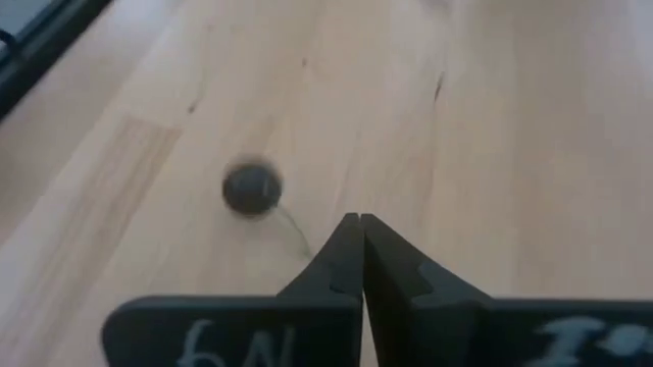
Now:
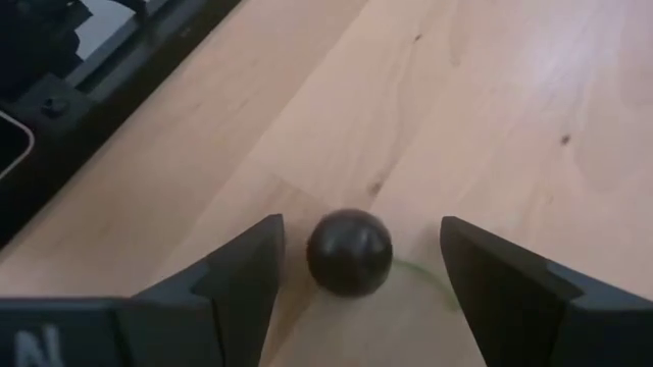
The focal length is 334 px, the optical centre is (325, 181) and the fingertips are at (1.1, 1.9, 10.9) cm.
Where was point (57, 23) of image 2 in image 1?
out of view
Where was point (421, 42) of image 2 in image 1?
[213, 29]
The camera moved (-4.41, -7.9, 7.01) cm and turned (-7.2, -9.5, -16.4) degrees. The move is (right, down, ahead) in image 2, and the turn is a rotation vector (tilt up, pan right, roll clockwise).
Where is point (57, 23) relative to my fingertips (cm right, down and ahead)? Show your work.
In image 1: out of view, so can't triangulate
Depth ≈ 10.9 cm
Right of the camera ≈ -8.9 cm
Down from the camera ≈ -5.2 cm
Offset = (right, down, depth) - fingertips = (-8.9, -5.2, 10.9) - (1.1, 1.9, 10.9) = (-10.0, -7.1, 0.0) cm
Between the fingers? no
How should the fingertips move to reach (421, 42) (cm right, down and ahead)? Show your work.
In image 1: (213, 29)
Lens distortion: small
Corrected for the turn = (213, 29) rotated by (7.2, 9.5, 16.4) degrees = (320, -38)
Shift in x = 320 - 421 = -101 px
Pixels from centre = 320 - 325 = -5 px
Depth = (focal length · move right - pixels from centre · move ahead) / shift = (334 · (-4.41) - (-5) · 7.01) / (-101) = (-1472.94 - (-35.05)) / (-101) = -1437.89 / (-101) = 14.2 cm
Right of the camera = (x - centre x) · depth / focal length = (421 - 325) · 14.2 / 334 = 4.1 cm
Down from the camera = (y - centre y) · depth / focal length = (42 - 181) · 14.2 / 334 = -5.9 cm
Offset = (right, down, depth) - fingertips = (4.1, -5.9, 14.2) - (1.1, 1.9, 10.9) = (3.0, -7.8, 3.3) cm
Between the fingers? no
